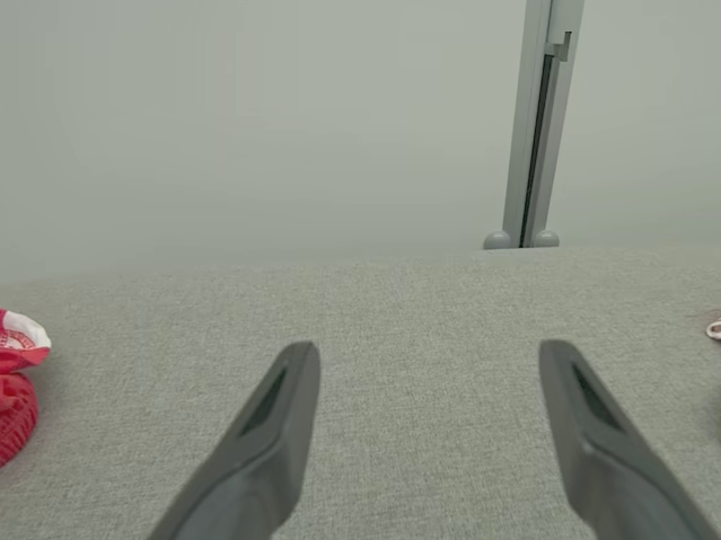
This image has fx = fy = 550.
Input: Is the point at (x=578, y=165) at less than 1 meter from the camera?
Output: yes
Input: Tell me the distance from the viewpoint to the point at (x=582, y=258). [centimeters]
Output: 43.8 centimeters
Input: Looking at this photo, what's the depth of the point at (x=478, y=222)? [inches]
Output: 31.0 inches
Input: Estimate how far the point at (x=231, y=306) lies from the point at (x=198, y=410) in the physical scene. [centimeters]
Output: 11.2 centimeters
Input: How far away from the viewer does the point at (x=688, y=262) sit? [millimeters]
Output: 419 millimeters
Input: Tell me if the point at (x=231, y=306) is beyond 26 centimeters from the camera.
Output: yes
